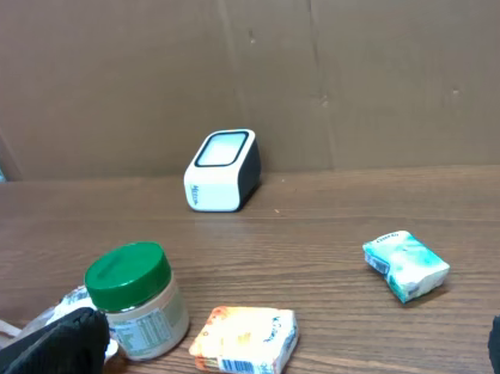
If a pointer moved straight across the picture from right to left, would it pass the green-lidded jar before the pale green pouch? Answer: No.
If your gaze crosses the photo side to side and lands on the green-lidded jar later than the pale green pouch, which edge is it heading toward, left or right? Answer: Left.
